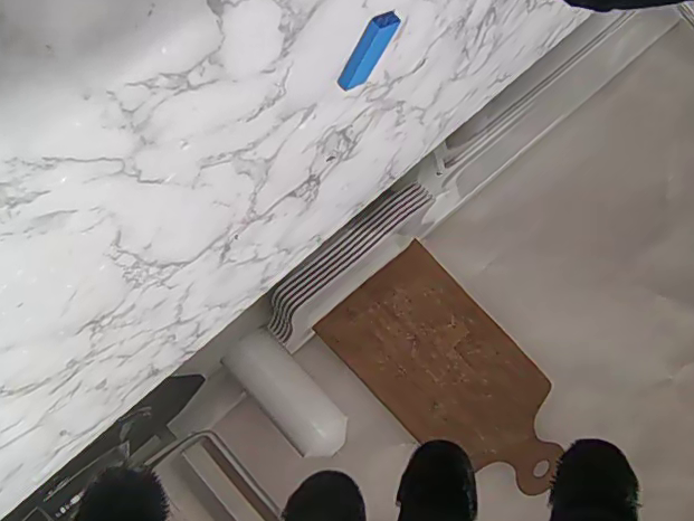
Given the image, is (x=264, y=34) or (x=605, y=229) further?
(x=605, y=229)

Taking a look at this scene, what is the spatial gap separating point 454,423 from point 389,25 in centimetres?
48.6

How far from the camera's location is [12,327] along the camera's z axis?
288 millimetres

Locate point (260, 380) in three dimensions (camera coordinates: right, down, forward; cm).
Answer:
(-9.3, 13.5, 69.0)

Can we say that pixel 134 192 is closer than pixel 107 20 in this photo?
No

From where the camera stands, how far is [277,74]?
0.28 m

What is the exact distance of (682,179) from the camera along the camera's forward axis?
2.538 feet

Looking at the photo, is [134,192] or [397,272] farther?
[397,272]

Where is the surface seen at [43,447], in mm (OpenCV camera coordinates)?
(-233, 146, 494)

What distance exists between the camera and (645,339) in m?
0.71

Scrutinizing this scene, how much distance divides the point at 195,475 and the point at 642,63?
0.78m

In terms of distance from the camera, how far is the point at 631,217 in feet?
2.48

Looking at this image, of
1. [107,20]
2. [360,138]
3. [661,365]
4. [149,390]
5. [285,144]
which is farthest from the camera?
[661,365]

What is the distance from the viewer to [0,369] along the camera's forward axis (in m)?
0.32

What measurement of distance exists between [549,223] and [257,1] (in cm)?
60.0

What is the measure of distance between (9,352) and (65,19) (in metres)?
0.20

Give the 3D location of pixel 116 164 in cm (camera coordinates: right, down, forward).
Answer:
(-8.6, -3.6, 24.6)

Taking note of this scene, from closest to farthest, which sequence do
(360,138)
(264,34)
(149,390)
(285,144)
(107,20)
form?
1. (107,20)
2. (264,34)
3. (285,144)
4. (360,138)
5. (149,390)

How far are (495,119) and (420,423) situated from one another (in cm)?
39.3

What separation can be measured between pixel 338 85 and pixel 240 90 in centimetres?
9.4

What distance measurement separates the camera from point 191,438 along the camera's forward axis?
0.68 meters

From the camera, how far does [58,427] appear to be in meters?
0.48

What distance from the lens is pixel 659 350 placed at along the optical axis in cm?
71.1
